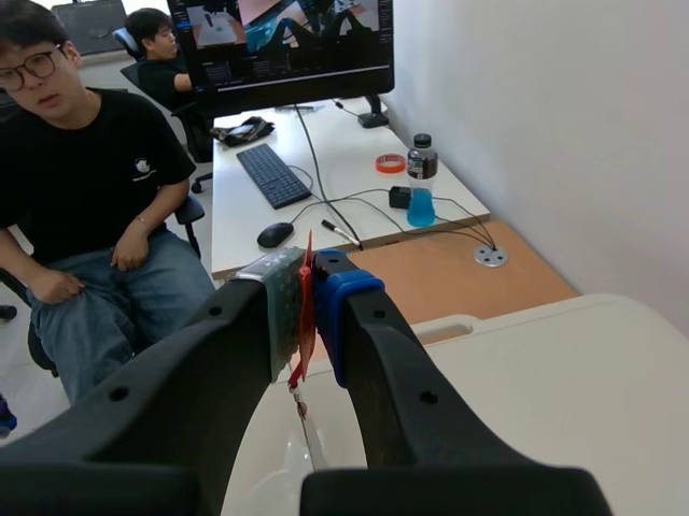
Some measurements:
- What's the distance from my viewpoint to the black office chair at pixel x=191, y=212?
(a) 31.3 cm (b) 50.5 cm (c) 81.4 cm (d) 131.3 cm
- d
